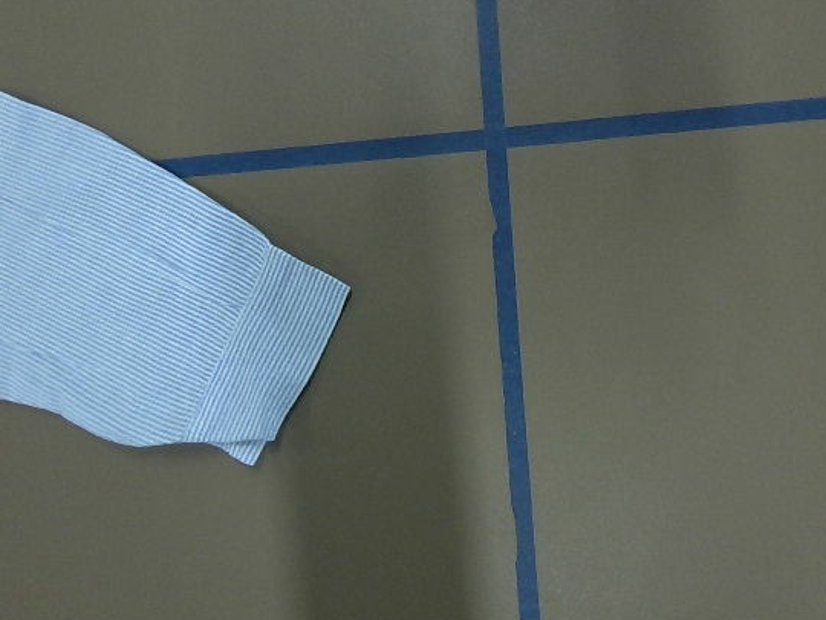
Taking its longest dimension, the sleeve cuff near (291, 314) measures about 3.6 in.
The sleeve cuff near (291, 314) has a width of 1.7 in.
The distance between the camera and the sleeve cuff near (291, 314) comes out to 13.5 in.
